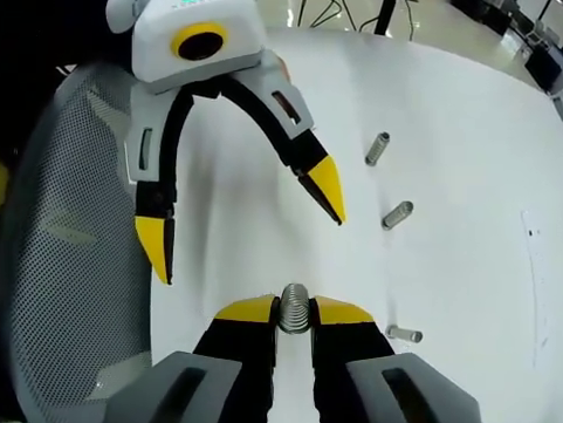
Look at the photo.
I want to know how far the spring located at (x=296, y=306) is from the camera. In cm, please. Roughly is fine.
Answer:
12 cm
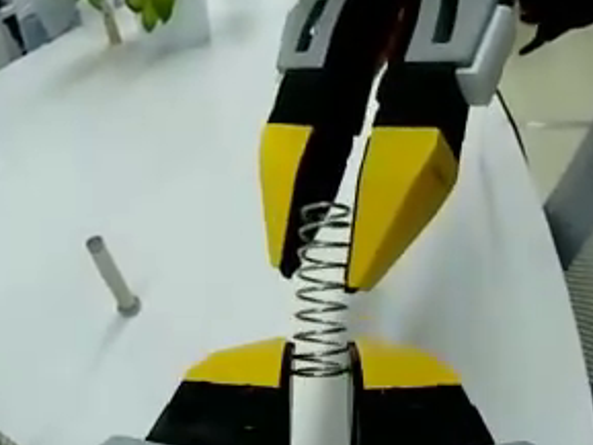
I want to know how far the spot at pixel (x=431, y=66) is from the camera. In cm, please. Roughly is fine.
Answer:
12 cm
